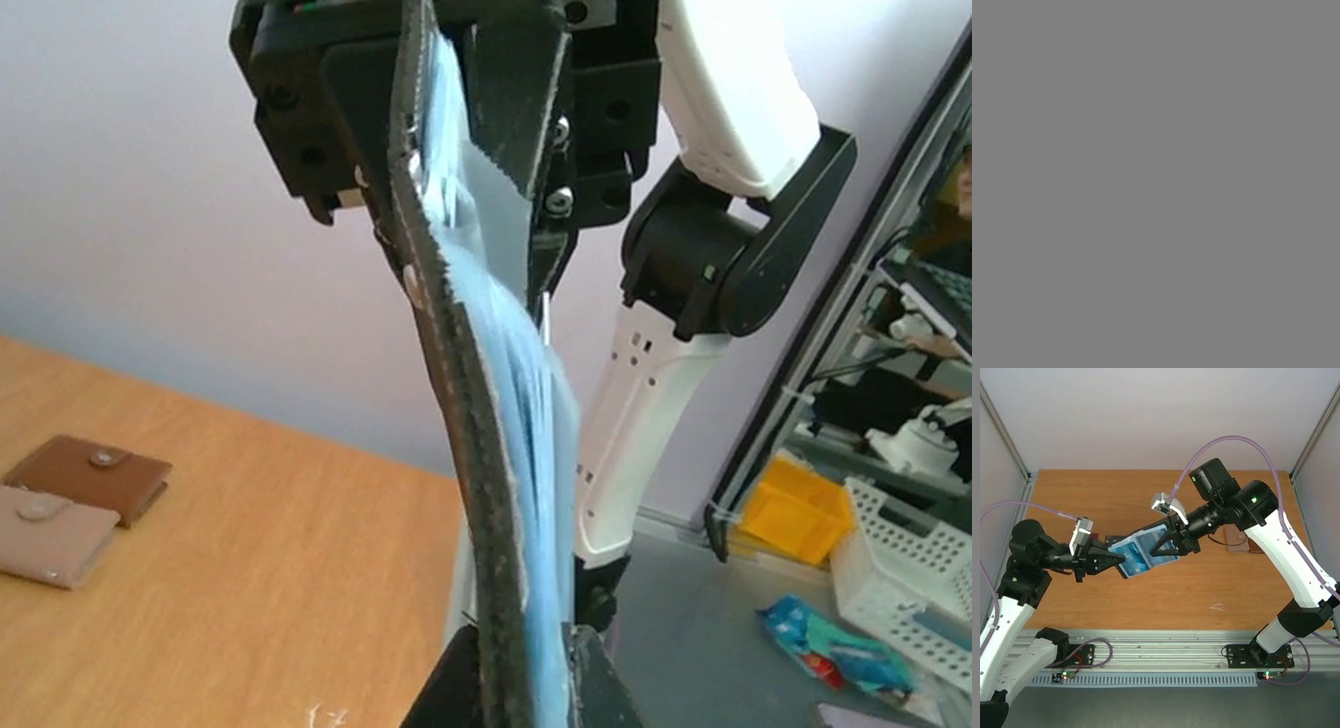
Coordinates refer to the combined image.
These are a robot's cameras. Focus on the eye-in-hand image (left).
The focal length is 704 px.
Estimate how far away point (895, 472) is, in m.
1.313
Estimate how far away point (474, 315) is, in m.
0.085
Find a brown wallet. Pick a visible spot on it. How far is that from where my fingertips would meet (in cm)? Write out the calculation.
Where the fingertips would meet: at (525, 664), depth ≈ 9.5 cm
Brown wallet: at (94, 477), depth ≈ 60.1 cm
Ahead = object depth - fingertip depth = 60.1 - 9.5 = 50.6 cm
Right of the fingertips ≈ -36.8 cm
Down from the fingertips ≈ 1.9 cm
Total distance = sqrt(ahead^2 + right^2 + down^2) = sqrt(50.6^2 + (-36.8)^2 + 1.9^2) = 62.6 cm
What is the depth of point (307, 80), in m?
0.160
